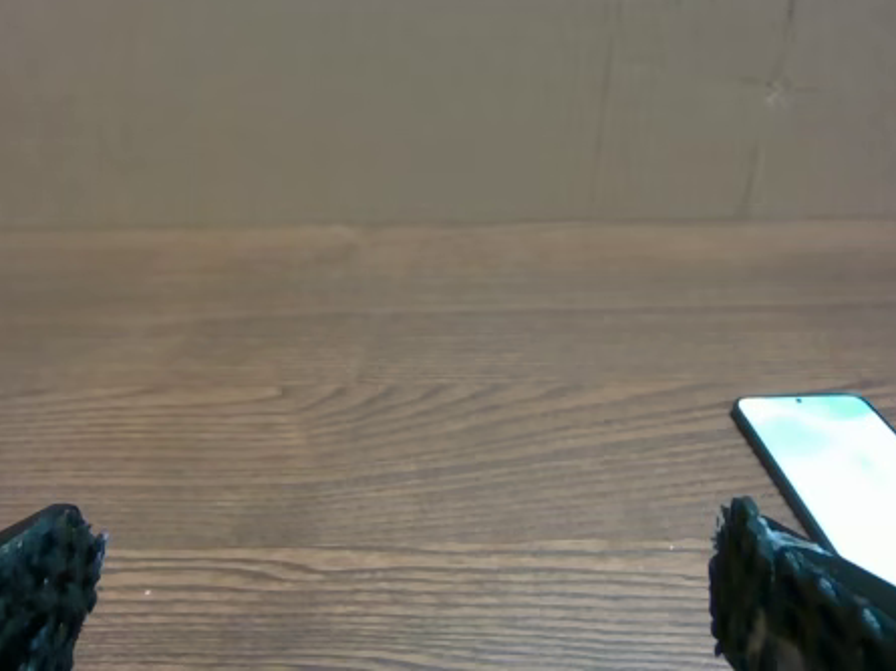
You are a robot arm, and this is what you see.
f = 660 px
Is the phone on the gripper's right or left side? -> Right
